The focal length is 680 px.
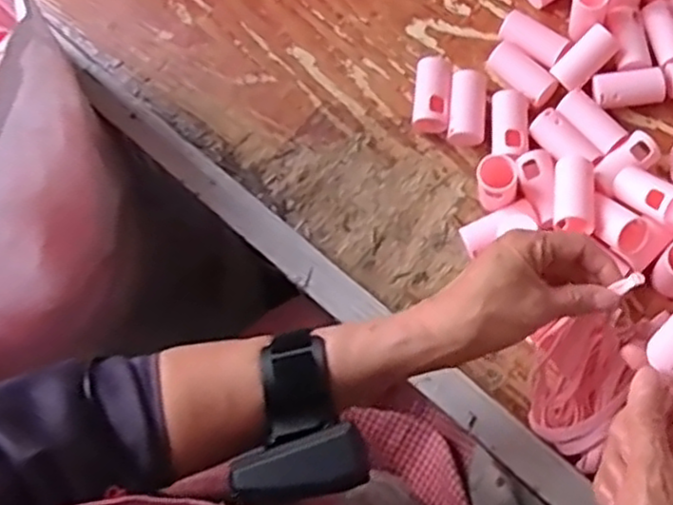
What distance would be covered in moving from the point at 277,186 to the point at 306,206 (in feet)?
0.108

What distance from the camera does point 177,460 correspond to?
41.5cm

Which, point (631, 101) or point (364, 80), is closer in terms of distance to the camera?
point (631, 101)

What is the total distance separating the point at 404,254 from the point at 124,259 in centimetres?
25.1

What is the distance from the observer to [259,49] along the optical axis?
0.673m

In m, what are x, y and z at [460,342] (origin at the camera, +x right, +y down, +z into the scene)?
(0.074, 0.052, 0.405)

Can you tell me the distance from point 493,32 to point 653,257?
0.263 m

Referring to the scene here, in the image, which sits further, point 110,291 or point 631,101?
point 110,291

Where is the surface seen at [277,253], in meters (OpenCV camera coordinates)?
(-0.042, -0.003, 0.586)

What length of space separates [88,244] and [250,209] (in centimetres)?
12.5

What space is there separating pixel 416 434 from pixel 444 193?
0.671ft

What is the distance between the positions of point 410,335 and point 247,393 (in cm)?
9.3

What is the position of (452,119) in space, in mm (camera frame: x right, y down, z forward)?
(101, -115, 577)

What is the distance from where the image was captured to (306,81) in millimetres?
651

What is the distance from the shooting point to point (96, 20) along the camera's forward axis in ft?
2.357

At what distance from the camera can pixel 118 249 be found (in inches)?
26.02

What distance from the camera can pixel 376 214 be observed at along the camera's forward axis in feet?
1.967

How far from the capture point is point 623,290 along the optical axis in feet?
1.369

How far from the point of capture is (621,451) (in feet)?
1.241

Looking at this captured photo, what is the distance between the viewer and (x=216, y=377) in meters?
0.424
